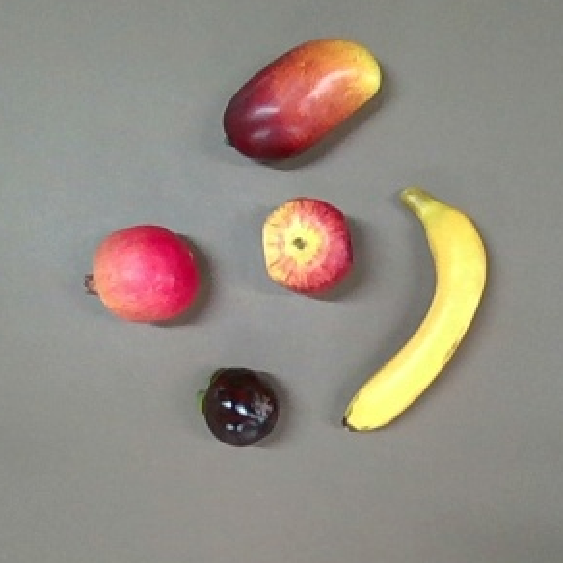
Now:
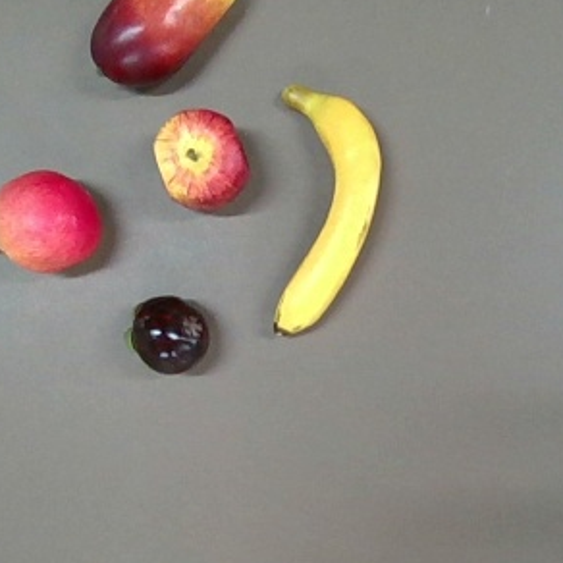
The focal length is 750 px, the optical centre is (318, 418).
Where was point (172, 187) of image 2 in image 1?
[272, 271]
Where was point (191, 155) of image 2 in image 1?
[298, 243]
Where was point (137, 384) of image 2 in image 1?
[199, 443]
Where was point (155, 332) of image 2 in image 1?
[226, 404]
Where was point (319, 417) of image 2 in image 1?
[368, 514]
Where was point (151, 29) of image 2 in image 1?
[285, 112]
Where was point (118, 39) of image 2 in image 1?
[251, 115]
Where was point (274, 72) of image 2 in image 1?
[398, 169]
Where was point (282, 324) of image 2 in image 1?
[351, 421]
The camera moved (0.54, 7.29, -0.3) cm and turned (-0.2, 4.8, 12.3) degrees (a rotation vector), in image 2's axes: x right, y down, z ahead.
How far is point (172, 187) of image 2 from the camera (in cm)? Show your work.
Match in image 1: (272, 271)
Lens distortion: small
Without the rotation = (272, 271) rotated by (0.2, -4.8, -12.3) degrees = (178, 287)
Shift in y = 287 - 187 = 100 px
Pixels from centre = 287 - 418 = -131 px
Depth = (focal length * move down - pixels from centre * move ahead) / shift = (750 * 7.29 - (-131) * (-0.3)) / 100 = (5467.5 - 39.3) / 100 = 5428.2 / 100 = 54.3 cm
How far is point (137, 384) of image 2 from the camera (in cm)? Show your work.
Match in image 1: (199, 443)
Lens distortion: small
Without the rotation = (199, 443) rotated by (0.2, -4.8, -12.3) degrees = (142, 473)
Shift in y = 473 - 384 = 89 px
Pixels from centre = 473 - 418 = 55 px
Depth = (focal length * move down - pixels from centre * move ahead) / shift = (750 * 7.29 - 55 * (-0.3)) / 89 = (5467.5 - (-16.5)) / 89 = 5484 / 89 = 61.6 cm
